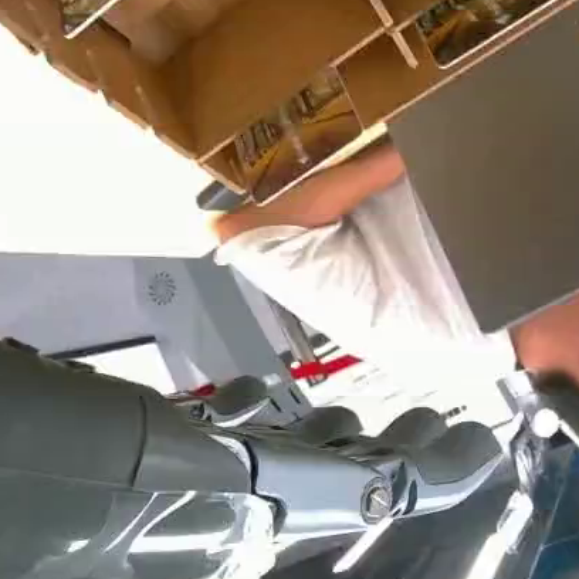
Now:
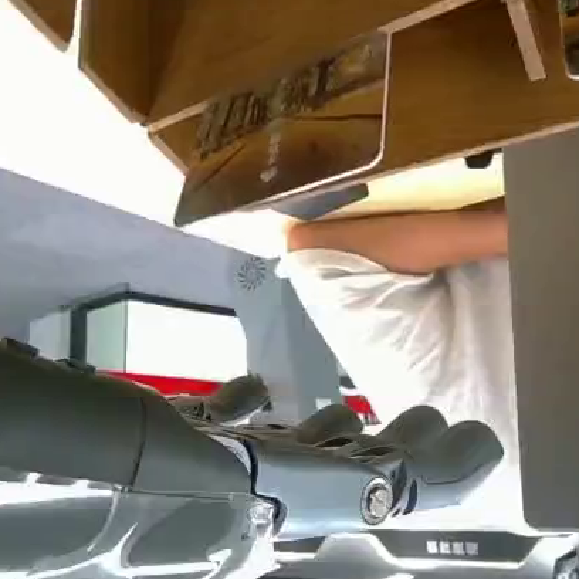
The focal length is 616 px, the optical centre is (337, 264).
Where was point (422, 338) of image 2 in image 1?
[353, 271]
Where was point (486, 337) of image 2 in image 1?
[401, 251]
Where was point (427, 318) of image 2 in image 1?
[351, 254]
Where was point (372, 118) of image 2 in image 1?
[349, 113]
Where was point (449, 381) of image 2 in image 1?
[385, 296]
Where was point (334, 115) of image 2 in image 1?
[325, 117]
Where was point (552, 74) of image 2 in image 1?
[421, 61]
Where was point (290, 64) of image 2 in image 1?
[282, 98]
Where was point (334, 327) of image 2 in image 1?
[287, 287]
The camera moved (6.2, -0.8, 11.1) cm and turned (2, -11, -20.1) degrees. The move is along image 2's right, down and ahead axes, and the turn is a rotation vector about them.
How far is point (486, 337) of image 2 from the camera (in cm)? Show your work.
In image 1: (401, 251)
Lens distortion: small
Without the rotation = (401, 251) rotated by (-2, 11, 20.1) degrees = (519, 317)
Shift in x = 519 - 486 = 33 px
Pixels from centre = 519 - 337 = 182 px
Depth = (focal length * move right - pixels from centre * move ahead) / shift = (616 * 6.2 - 182 * 11.1) / 33 = (3819.2 - 2020.2) / 33 = 1799 / 33 = 54.5 cm
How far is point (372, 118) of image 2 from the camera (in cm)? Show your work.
In image 1: (349, 113)
Lens distortion: small
Without the rotation = (349, 113) rotated by (-2, 11, 20.1) degrees = (515, 166)
Shift in x = 515 - 372 = 143 px
Pixels from centre = 515 - 337 = 178 px
Depth = (focal length * move right - pixels from centre * move ahead) / shift = (616 * 6.2 - 178 * 11.1) / 143 = (3819.2 - 1975.8) / 143 = 1843.4 / 143 = 12.9 cm
